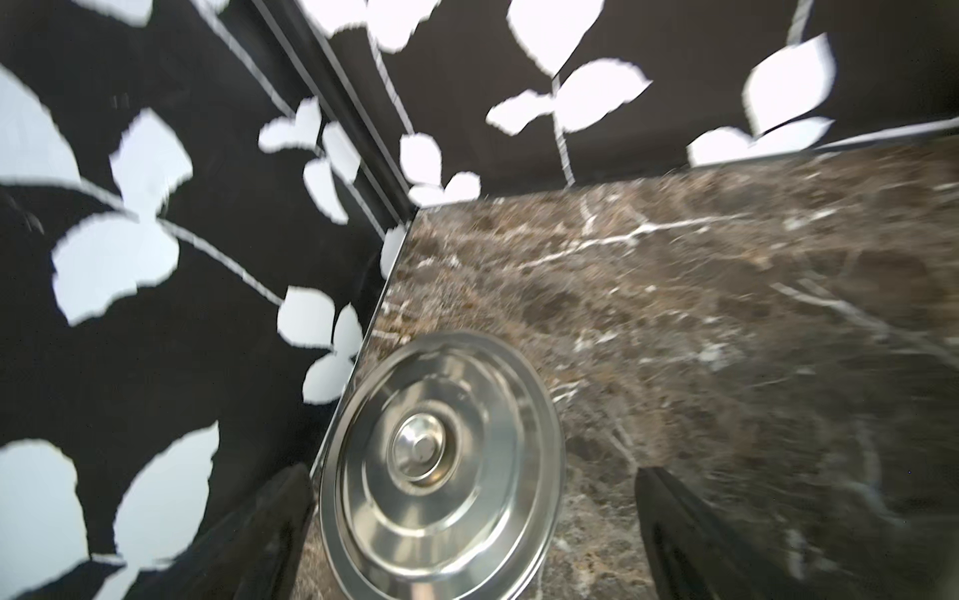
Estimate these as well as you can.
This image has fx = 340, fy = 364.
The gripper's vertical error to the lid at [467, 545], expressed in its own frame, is 9 in down.
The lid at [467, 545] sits 10 in from the gripper's fingertips.
